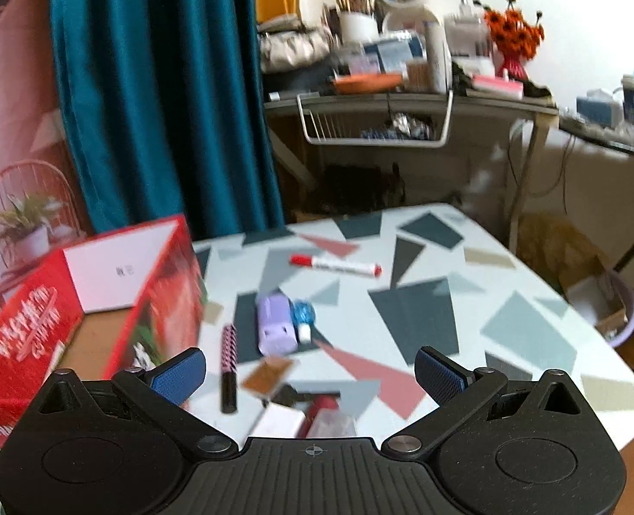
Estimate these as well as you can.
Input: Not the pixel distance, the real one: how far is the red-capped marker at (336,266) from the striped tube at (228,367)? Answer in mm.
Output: about 236 mm
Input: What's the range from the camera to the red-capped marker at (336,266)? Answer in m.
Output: about 0.498 m
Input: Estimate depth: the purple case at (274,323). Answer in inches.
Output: about 14.7 in
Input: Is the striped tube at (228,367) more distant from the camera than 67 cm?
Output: no
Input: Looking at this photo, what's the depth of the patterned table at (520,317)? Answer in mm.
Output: about 356 mm
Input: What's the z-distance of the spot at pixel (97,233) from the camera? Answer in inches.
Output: about 23.1 in
